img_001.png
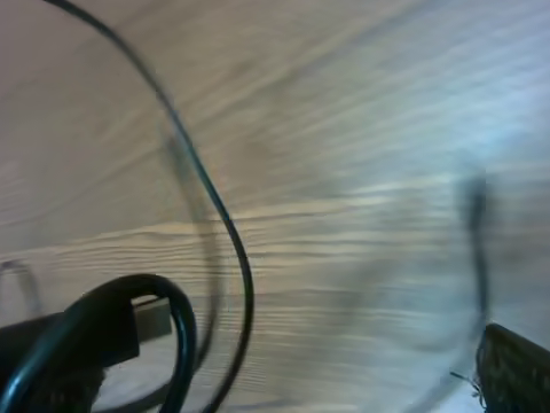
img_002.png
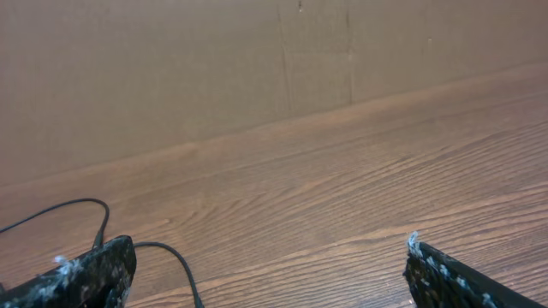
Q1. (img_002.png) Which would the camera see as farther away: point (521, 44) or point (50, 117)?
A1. Of point (521, 44) and point (50, 117), the one sitting further away is point (521, 44).

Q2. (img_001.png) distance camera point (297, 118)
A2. Relative to the camera, point (297, 118) sits at a depth of 28.9 centimetres.

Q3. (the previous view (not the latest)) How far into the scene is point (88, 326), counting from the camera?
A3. In camera coordinates, point (88, 326) has a depth of 8.9 centimetres.

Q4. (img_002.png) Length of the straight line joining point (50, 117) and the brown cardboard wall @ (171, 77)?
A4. The direct distance between point (50, 117) and the brown cardboard wall @ (171, 77) works out to 24.8 centimetres.

